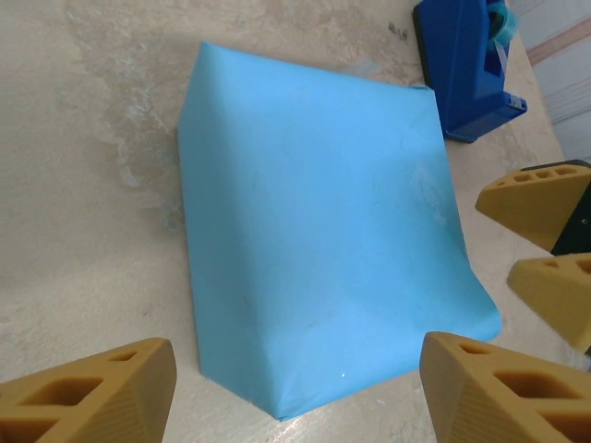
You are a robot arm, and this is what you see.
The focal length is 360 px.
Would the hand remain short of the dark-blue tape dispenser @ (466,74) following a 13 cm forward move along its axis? yes
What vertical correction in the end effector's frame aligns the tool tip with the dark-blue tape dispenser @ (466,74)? Move 4.7 cm up.
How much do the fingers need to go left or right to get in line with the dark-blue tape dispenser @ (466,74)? Maybe 16.2 cm right.
